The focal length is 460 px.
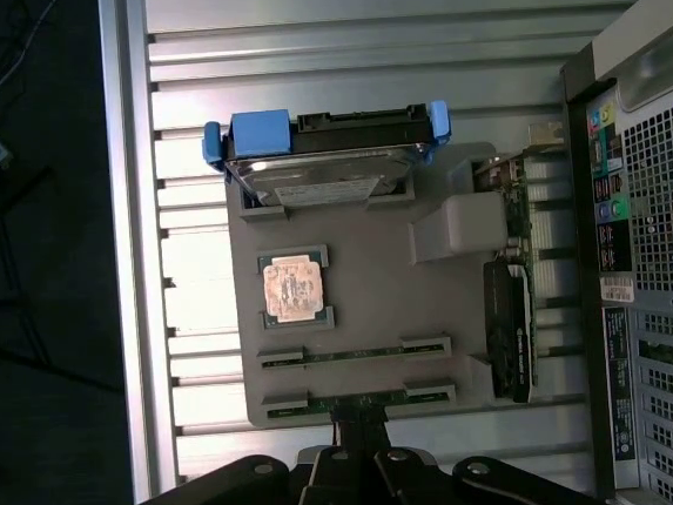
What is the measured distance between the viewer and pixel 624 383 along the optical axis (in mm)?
355

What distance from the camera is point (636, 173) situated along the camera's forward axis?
0.314 m

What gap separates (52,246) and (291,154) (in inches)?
46.53

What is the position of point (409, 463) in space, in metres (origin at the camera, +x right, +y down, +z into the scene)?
(0.016, 0.048, 0.103)

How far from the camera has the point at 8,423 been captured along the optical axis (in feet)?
3.778

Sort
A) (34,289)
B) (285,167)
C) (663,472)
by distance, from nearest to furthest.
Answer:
(285,167) < (663,472) < (34,289)

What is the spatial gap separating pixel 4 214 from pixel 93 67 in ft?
1.433

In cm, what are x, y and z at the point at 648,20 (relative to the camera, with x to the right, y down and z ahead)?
(18.1, -13.4, 27.2)

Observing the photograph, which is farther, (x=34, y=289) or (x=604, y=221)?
(x=34, y=289)

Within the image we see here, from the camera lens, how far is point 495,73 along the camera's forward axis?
38.3 cm

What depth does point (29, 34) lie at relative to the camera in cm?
120.4

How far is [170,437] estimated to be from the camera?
0.362 metres

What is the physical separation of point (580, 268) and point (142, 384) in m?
0.359

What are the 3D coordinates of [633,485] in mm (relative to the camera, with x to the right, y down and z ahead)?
(231, 181, 353)

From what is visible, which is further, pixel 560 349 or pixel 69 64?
pixel 69 64

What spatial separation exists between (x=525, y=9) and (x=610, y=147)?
0.139 metres

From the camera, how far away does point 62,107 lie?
119.1 cm

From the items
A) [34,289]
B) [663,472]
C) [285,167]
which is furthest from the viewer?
[34,289]

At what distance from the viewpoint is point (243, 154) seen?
213mm

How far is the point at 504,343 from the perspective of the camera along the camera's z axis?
310 mm

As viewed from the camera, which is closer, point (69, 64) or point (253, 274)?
point (253, 274)

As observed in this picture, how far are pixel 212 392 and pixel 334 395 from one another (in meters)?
0.098

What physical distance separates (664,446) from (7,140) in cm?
145.0
